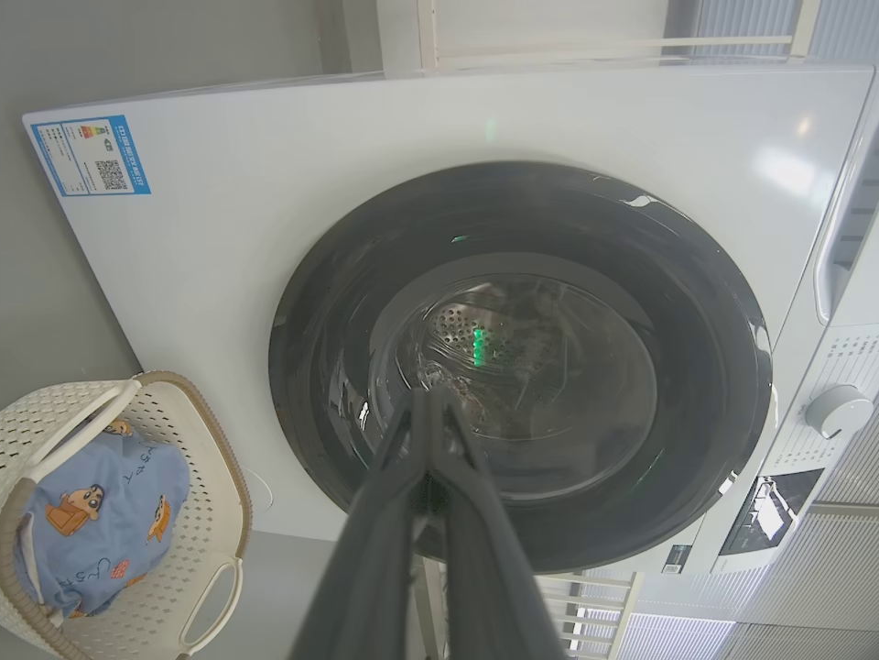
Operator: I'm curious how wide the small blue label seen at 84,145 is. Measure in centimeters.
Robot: 6.4 cm
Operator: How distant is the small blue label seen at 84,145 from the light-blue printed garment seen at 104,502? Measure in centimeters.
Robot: 30.8 cm
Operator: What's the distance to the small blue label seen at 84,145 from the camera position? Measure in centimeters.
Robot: 37.7 cm
